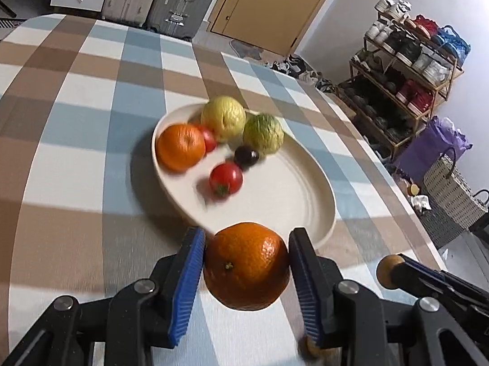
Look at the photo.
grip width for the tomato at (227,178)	31 mm
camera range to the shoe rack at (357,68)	1825 mm
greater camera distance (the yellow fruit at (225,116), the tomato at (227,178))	The yellow fruit
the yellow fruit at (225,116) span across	47 mm
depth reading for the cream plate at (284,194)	301 mm
